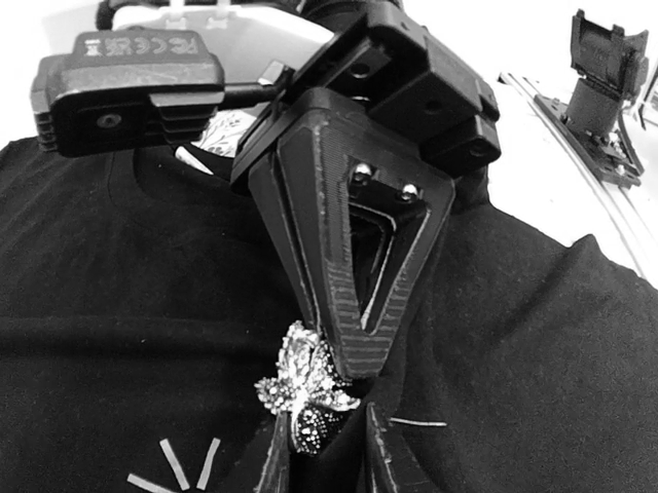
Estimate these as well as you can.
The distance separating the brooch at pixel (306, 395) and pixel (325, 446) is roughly 15 mm.
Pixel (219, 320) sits 143 mm from the camera.
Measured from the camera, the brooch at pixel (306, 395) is 88 mm away.
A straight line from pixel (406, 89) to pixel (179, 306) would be 127 mm long.
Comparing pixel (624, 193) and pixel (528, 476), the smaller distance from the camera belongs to pixel (528, 476).
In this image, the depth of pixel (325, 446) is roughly 84 mm.
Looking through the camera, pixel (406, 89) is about 94 mm away.
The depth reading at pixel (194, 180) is 202 mm.
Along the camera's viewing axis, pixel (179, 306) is 147 mm out.
